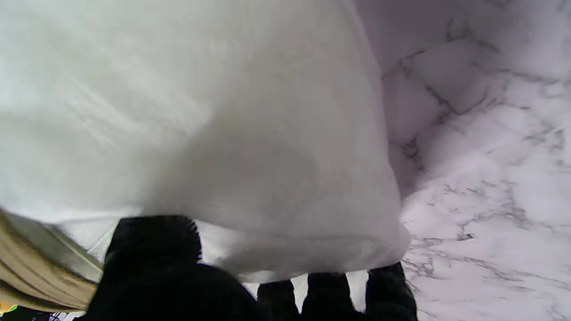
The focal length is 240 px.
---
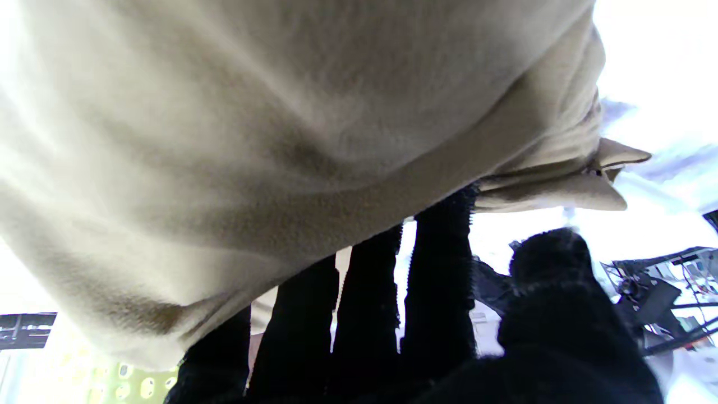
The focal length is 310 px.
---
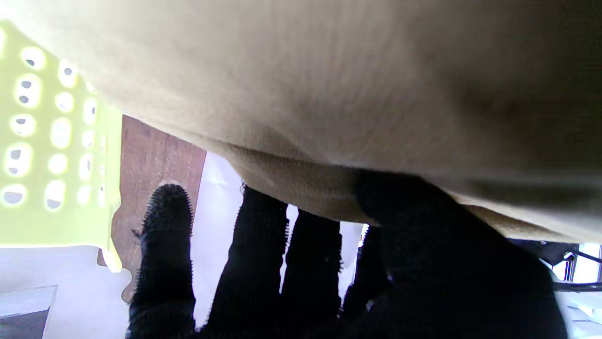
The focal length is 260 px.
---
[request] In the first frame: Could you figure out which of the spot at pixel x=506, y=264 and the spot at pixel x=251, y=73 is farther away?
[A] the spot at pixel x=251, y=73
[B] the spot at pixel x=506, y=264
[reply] [B] the spot at pixel x=506, y=264
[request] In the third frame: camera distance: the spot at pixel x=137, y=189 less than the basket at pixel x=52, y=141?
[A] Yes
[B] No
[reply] [B] No
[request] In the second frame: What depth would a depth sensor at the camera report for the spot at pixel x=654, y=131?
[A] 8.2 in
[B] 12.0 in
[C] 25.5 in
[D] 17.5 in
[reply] [B] 12.0 in
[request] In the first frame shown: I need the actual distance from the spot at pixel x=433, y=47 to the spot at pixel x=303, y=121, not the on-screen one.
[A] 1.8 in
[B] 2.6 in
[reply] [B] 2.6 in
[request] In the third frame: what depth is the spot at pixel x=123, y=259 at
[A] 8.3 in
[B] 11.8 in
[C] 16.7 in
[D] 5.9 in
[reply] [C] 16.7 in
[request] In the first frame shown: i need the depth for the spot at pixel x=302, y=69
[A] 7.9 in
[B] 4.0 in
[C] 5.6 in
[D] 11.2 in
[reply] [B] 4.0 in
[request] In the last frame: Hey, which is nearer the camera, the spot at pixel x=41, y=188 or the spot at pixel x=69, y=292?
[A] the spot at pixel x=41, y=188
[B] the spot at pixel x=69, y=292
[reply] [A] the spot at pixel x=41, y=188
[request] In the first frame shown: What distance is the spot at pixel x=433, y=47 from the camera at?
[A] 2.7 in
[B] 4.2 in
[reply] [B] 4.2 in
